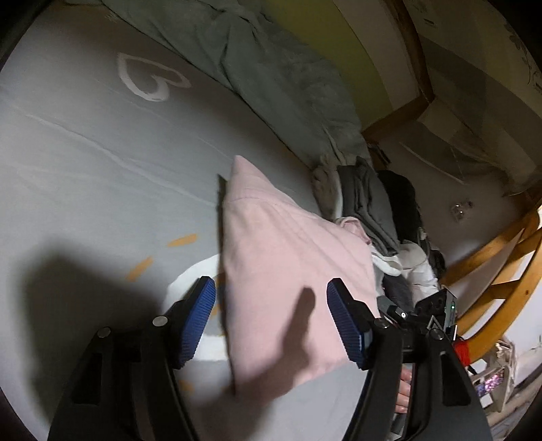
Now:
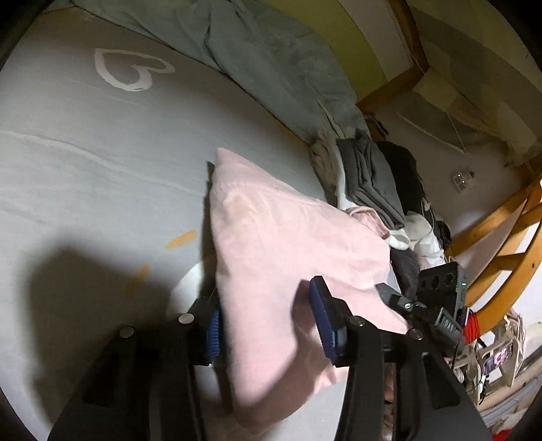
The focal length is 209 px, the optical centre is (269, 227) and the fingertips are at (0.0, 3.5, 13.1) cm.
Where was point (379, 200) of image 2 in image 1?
[373, 226]
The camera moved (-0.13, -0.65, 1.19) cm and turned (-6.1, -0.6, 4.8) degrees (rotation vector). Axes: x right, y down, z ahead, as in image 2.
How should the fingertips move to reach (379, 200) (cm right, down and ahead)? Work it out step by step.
In image 1: (373, 226)
Lens distortion: too large to triangulate
Depth by eye ≈ 30.2 cm
Right of the camera ≈ 17.7 cm
Down from the camera ≈ -4.3 cm
From the fingertips = (right, down, depth) - fingertips = (17.7, -4.3, 30.2) - (0.0, 3.5, 13.1) = (17.7, -7.8, 17.1) cm
Between the fingers? no
